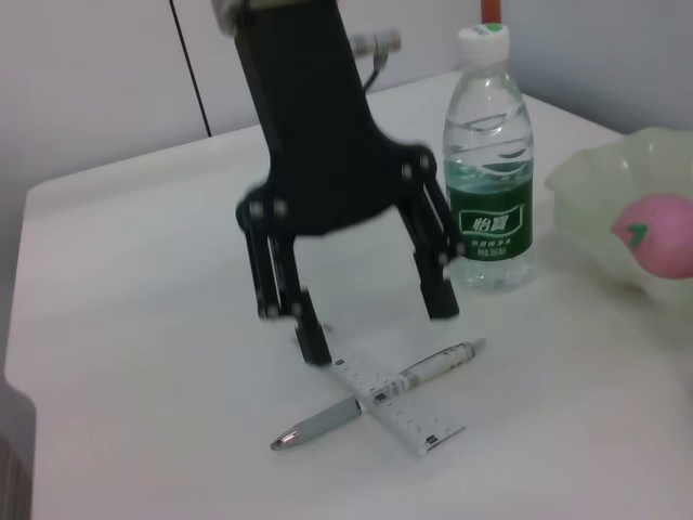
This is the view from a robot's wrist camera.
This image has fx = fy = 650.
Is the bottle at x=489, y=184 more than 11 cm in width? Nope.
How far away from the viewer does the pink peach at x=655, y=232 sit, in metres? The pink peach at x=655, y=232 sits about 0.424 m away.
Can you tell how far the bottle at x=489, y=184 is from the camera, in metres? Maybe 0.432 m.
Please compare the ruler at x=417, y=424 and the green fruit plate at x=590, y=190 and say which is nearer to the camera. The ruler.
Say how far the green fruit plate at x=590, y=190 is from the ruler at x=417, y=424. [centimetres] The distance is about 25.3 cm.
